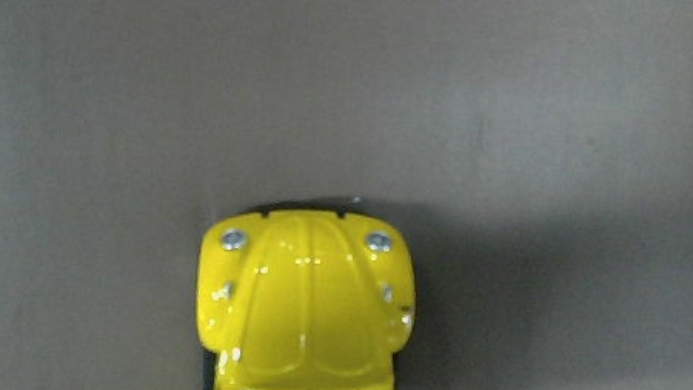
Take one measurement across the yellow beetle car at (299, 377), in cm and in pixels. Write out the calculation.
Physical span ≈ 3.7 cm
Edges: (214, 377), (393, 377)
Apparent span = 393 - 214 = 179 px
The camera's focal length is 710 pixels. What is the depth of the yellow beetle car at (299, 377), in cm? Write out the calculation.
Distance from the camera = focal length × physical span / apparent span = 710 × 3.7 / 179 = 14.7 cm
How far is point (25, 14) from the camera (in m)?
0.17
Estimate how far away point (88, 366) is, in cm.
17.8
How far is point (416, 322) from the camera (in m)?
0.18
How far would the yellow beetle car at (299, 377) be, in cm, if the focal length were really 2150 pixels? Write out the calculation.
Distance from the camera = focal length × physical span / apparent span = 2150 × 3.7 / 179 = 44.4 cm
